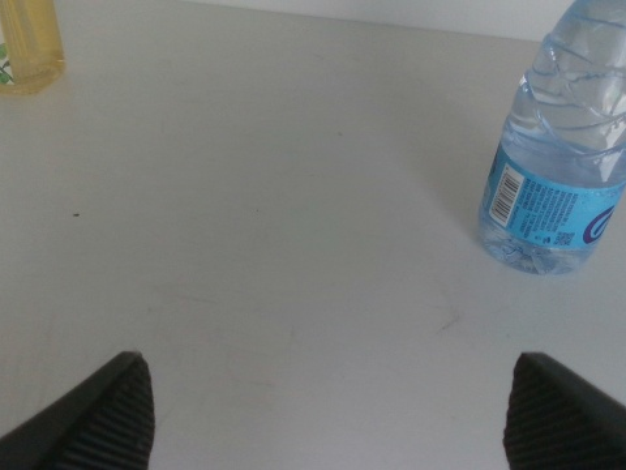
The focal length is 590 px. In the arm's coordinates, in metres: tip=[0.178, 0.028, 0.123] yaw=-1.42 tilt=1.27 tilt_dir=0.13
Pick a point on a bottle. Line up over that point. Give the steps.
Bottle: at (579, 122)
Spot straight below the gripper: below the image
Error right in the image ≈ 0.116 m
Error up in the image ≈ 0.165 m
Image right, in the arm's axes = (cos(yaw), sin(yaw)) = (cos(-1.42), sin(-1.42)) = (0.150, -0.989)
Image up, in the arm's axes = (-sin(yaw), cos(yaw)) = (0.989, 0.150)
Move = error right * image right + error up * image up = 0.116 * (0.150, -0.989) + 0.165 * (0.989, 0.150) = (0.181, -0.090) m
New position = tip + move = (0.178, 0.028) + (0.181, -0.090) = (0.359, -0.062) m
Distance to move = sqrt(0.181^2 + (-0.090)^2) = 0.202 m
Lined up before moving (within 0.02 m)? 0.202 >= 0.02, so no
